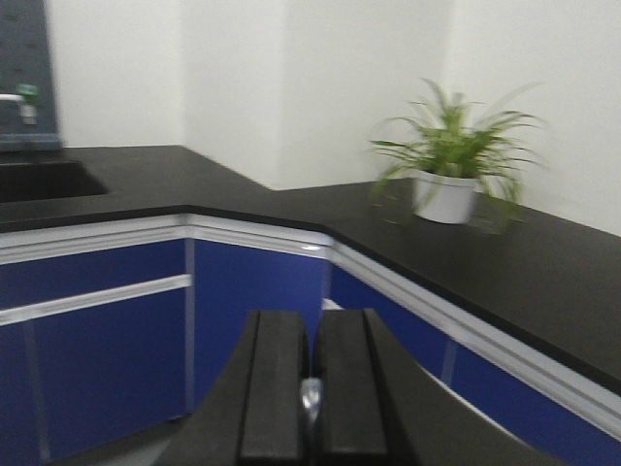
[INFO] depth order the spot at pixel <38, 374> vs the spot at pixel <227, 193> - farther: The spot at pixel <227, 193>.
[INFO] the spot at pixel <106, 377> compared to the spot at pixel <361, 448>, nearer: The spot at pixel <361, 448>.
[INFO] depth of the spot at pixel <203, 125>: 5.6 feet.
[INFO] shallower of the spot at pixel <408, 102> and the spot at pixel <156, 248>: The spot at pixel <156, 248>.
